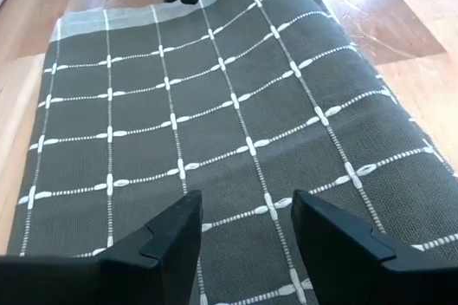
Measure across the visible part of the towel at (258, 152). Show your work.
Physical span ≈ 21.9 cm
Edges: (28, 152), (439, 152)
Span in pixels = 439 − 28 = 411 px
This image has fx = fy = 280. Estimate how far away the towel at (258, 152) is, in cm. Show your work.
Distance = focal length × physical span ÷ span in pixels = 280 × 21.9 ÷ 411 = 14.9 cm
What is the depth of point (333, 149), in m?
0.13
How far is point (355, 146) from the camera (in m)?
0.13
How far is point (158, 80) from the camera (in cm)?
18.9
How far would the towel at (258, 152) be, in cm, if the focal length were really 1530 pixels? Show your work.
Distance = focal length × physical span ÷ span in pixels = 1530 × 21.9 ÷ 411 = 81.5 cm
